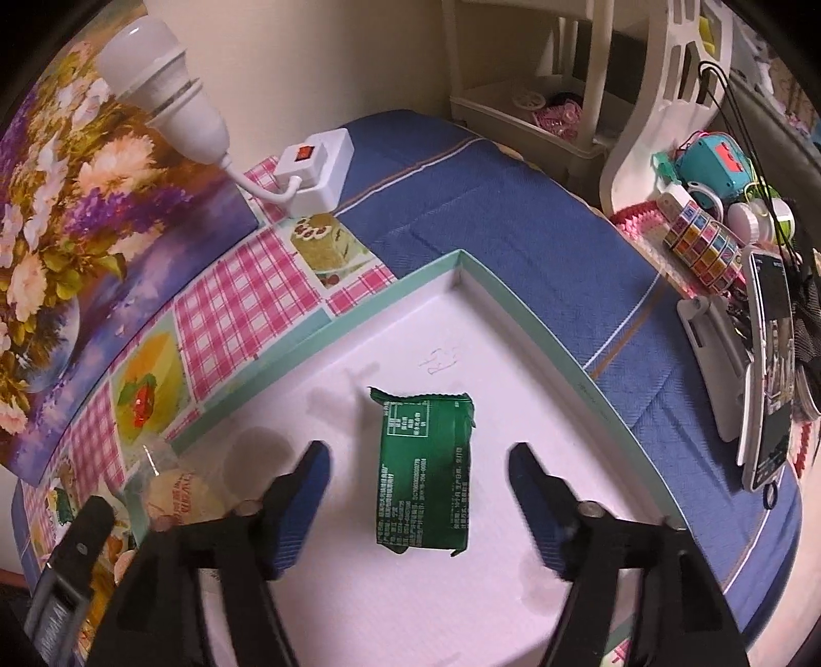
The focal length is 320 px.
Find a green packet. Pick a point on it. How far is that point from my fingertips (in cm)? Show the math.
Where the fingertips would meet: at (418, 447), depth ≈ 12.9 cm
Green packet: at (426, 431), depth ≈ 14.1 cm
Ahead = object depth − fingertip depth = 14.1 − 12.9 = 1.2 cm
Right of the fingertips ≈ 0.4 cm
Down from the fingertips ≈ -0.4 cm
Total distance = √(ahead² + right² + down²) = √(1.2² + 0.4² + (-0.4)²) = 1.3 cm
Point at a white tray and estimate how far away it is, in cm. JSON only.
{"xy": [357, 603], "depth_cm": 13.3}
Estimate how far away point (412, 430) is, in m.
0.142
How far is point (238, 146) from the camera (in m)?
0.262
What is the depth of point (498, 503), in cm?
14.8
